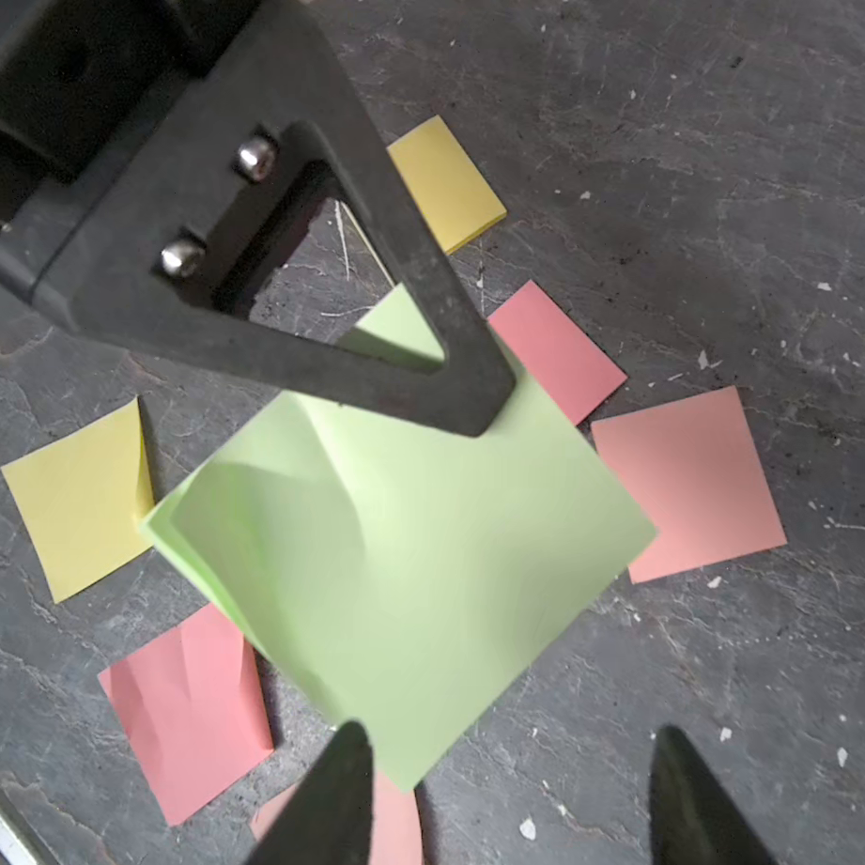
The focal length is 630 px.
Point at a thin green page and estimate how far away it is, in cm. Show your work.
Location: (403, 552)
Opposite edges: (271, 660), (542, 388)
Size in pixels = sqrt((542 - 271)^2 + (660 - 388)^2) = 384 px
Real size ≈ 7.6 cm
Depth = focal length * real size / size in pixels = 630 * 7.6 / 384 = 12.5 cm
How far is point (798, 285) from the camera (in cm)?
34.2
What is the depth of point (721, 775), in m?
0.285
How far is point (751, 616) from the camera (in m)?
0.301
